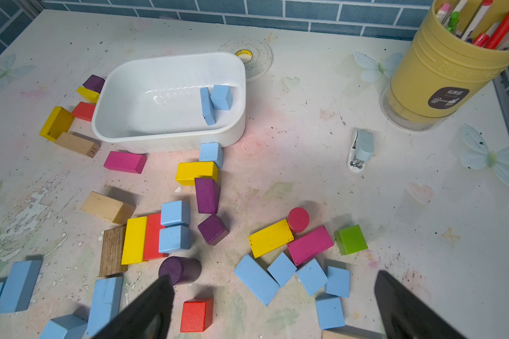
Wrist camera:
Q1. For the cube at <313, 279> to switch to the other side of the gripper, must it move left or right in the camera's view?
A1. Left

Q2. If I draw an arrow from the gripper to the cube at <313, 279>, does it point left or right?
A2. Right

